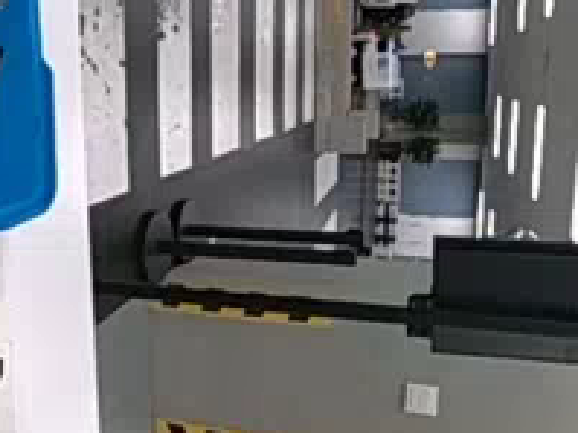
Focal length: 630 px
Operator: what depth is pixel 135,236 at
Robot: That's 2.592 m.
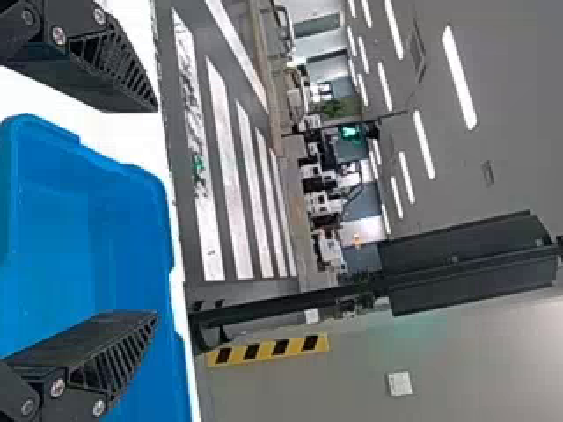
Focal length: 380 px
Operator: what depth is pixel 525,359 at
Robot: That's 2.111 m.
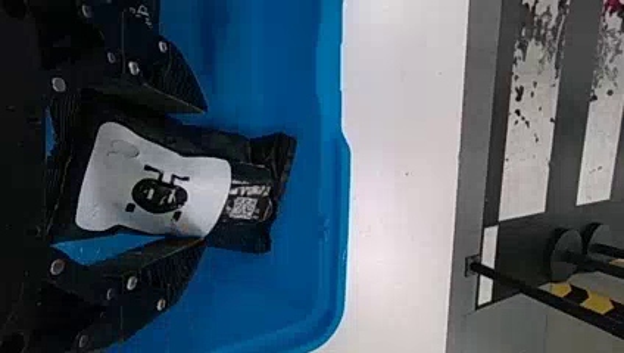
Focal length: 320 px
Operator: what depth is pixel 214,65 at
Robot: That's 0.207 m.
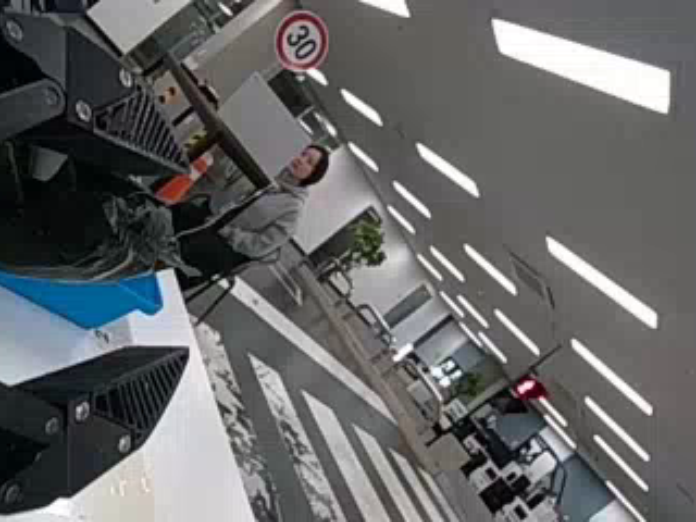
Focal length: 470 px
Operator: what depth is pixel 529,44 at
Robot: That's 2.947 m.
